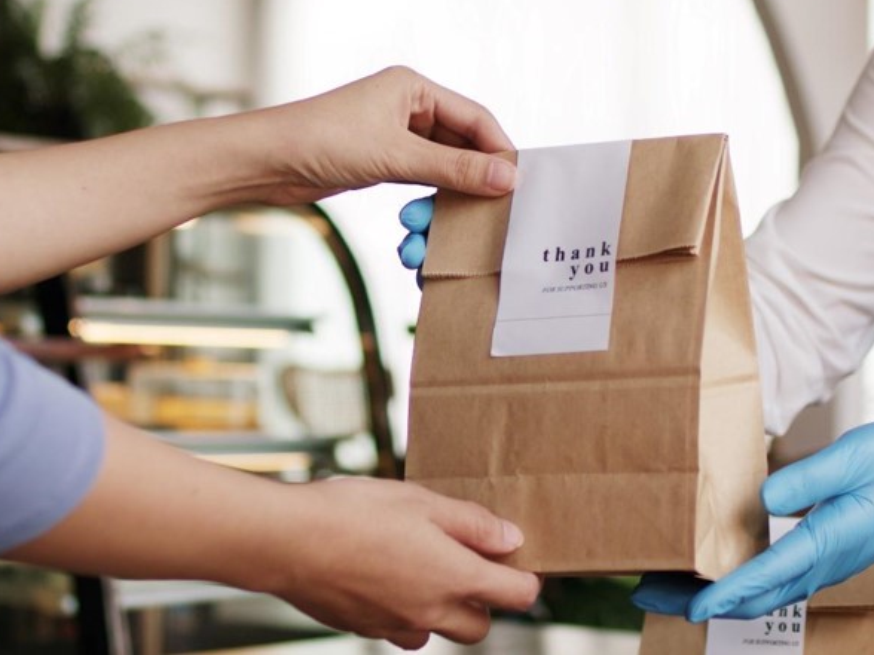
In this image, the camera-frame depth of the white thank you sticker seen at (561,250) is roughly 121.5 cm.
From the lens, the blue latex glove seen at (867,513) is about 120.8 cm away.
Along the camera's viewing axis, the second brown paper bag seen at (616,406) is 117.5 cm out.
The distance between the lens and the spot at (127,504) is 108.9 cm.
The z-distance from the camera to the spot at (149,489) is 109.5 cm.
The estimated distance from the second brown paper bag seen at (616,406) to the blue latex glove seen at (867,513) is 15.7 cm.
